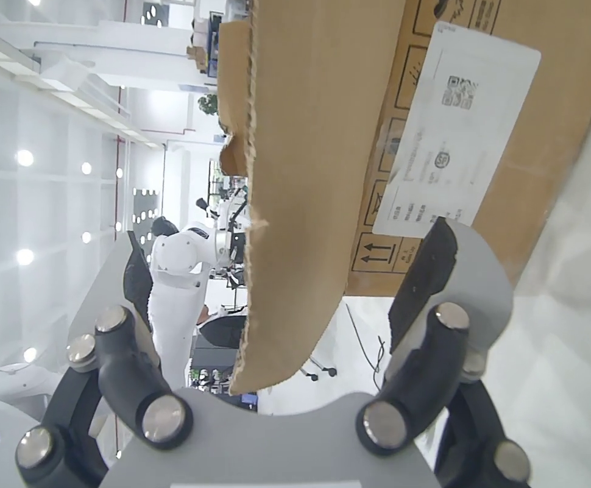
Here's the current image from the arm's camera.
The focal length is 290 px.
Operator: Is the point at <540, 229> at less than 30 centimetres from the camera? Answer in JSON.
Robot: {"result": true}
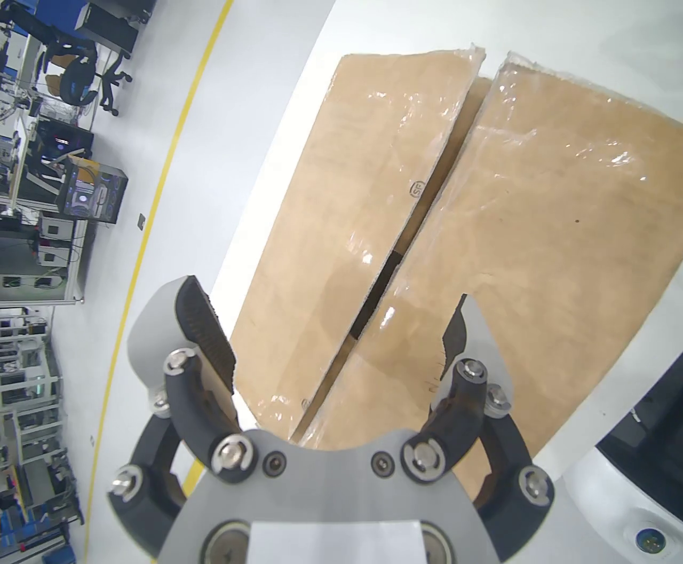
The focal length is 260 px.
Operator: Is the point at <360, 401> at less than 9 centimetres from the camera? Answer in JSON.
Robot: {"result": false}
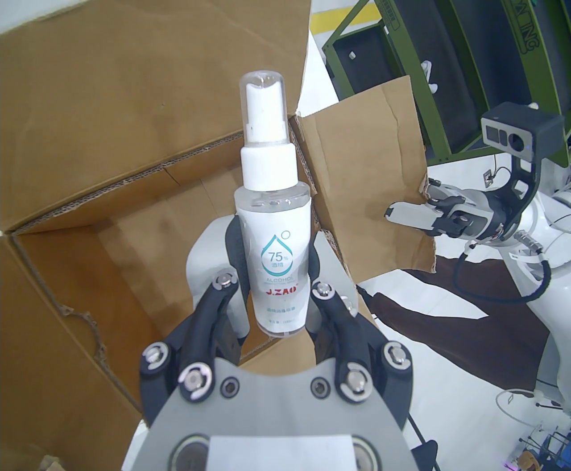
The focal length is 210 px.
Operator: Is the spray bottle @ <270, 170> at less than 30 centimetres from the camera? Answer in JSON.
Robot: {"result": true}
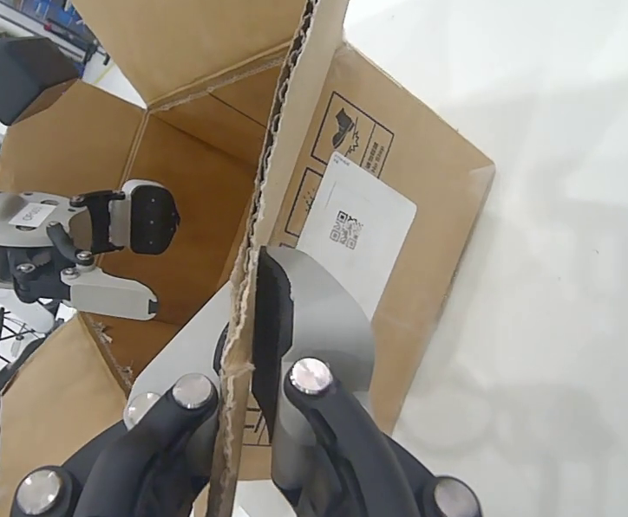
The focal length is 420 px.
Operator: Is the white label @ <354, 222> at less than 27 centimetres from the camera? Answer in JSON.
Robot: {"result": true}
